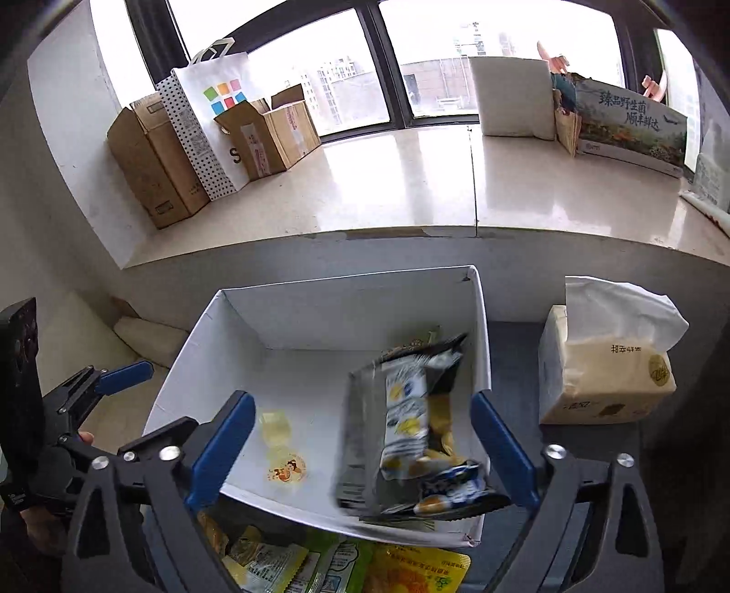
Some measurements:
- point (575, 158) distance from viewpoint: 31.4 centimeters.
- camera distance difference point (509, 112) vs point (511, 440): 31.2 centimeters.
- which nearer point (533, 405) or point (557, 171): Point (533, 405).
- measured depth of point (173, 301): 61.1 centimeters.
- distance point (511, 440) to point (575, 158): 50.3 centimeters.
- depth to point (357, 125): 69.8 centimeters.
